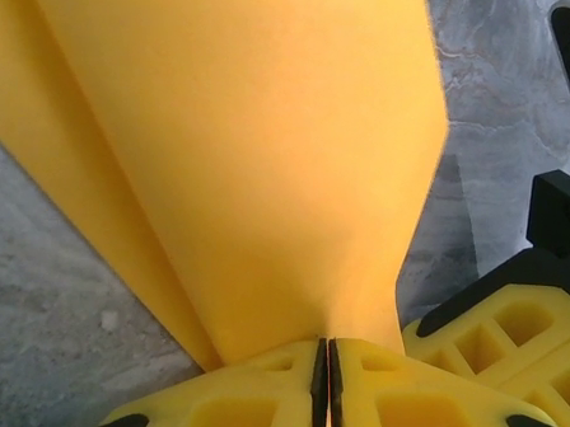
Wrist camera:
Prompt: What depth would a depth sensor at the camera report for the spot at [230, 347], in millimeters? Roughly is fine.
Response: Its depth is about 85 millimeters.

Prompt: How far off is the spot at [96, 257] from whoever took this picture, in millimeters? Roughly is fine.
Response: That's 66 millimeters.

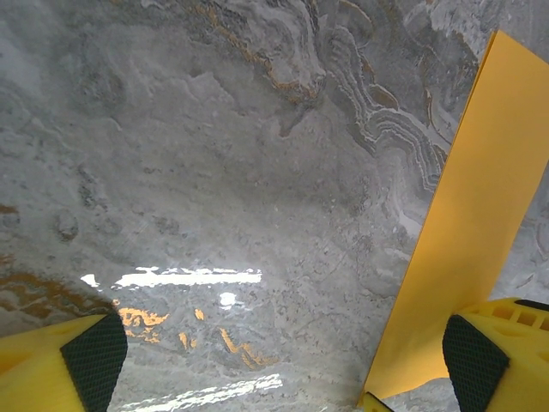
Prompt: What depth would a depth sensor at the camera report for the spot at [354, 121], in millimeters? Roughly is fine.
Response: Its depth is about 115 millimeters.

Prompt: How far off is the spot at [147, 274] from whoever took this picture, in millimeters? Roughly is fine.
Response: That's 94 millimeters.

